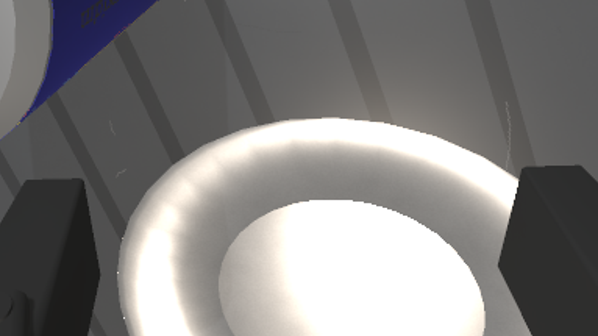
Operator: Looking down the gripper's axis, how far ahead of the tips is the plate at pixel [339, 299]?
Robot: 3.7 in
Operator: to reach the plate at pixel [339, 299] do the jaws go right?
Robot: yes
